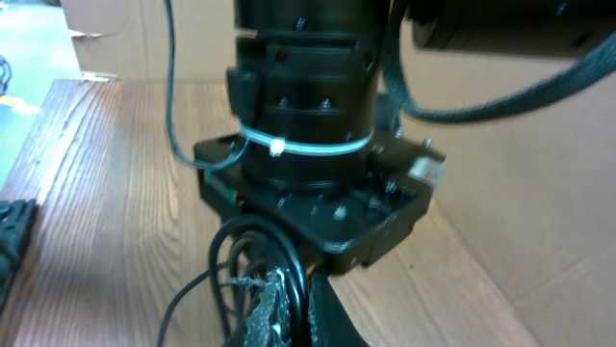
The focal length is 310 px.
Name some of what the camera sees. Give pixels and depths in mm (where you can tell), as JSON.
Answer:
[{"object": "cables", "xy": [290, 254]}, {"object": "cardboard box", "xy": [107, 40], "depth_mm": 734}]

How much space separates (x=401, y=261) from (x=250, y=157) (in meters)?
0.508

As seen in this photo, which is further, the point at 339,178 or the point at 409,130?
the point at 409,130

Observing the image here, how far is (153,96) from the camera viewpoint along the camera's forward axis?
2.560ft

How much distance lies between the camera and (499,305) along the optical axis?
0.538m

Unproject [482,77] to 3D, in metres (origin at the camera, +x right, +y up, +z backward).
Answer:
(0.334, 0.177, -0.585)

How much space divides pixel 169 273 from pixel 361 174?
429 millimetres

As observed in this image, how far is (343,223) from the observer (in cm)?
11.3

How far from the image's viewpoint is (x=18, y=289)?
1.347 feet

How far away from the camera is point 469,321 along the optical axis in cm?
50.4

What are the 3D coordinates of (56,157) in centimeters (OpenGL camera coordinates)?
(-46.8, 2.6, -58.1)

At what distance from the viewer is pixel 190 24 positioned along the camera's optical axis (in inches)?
30.02

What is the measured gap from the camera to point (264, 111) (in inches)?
4.52

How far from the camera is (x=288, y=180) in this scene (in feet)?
0.402

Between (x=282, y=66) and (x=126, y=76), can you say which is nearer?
(x=282, y=66)

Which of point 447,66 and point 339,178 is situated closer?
point 339,178

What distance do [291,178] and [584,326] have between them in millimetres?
571

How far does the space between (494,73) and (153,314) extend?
0.677m
